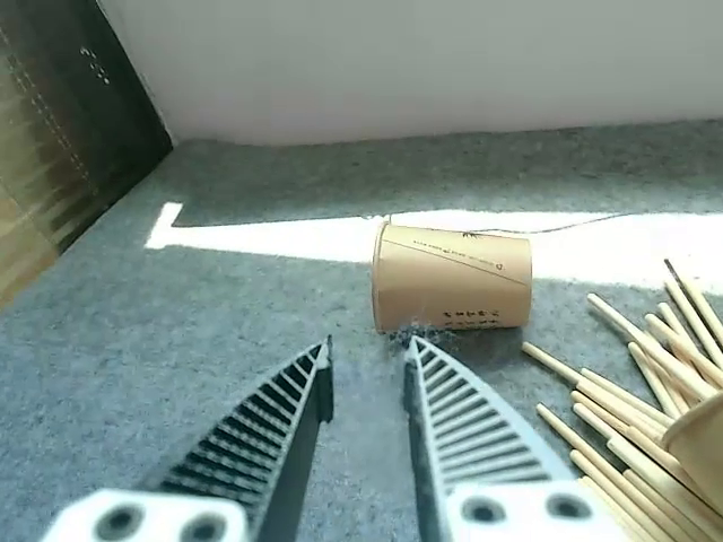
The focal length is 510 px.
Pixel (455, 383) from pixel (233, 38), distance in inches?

That's roughly 19.8 inches.

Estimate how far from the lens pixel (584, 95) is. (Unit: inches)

That's 17.7 inches.

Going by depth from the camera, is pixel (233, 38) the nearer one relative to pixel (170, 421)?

no

